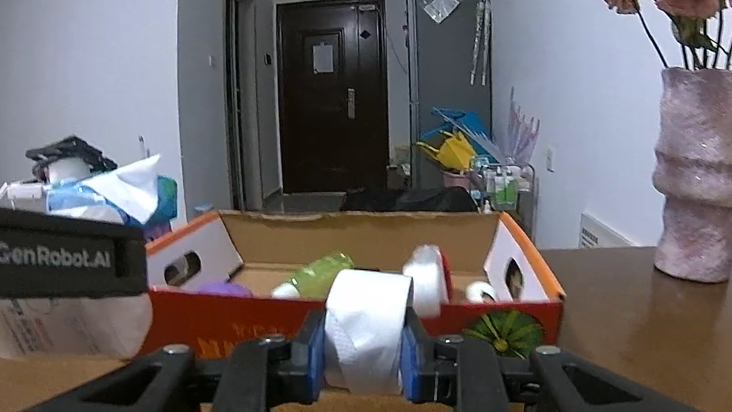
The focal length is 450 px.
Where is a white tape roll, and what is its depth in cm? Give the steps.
Pixel: (365, 302)
Edge pixels: (356, 393), (373, 272)
Apparent size = sqrt((373 - 356)^2 + (393 - 272)^2) = 122 px
Physical size ≈ 3.8 cm
Depth = focal length * physical size / apparent size = 450 * 3.8 / 122 = 14.0 cm
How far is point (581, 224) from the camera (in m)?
1.39
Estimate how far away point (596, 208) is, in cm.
130.0
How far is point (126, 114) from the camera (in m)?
2.58
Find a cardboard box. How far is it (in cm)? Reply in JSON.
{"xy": [252, 251], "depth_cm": 51.4}
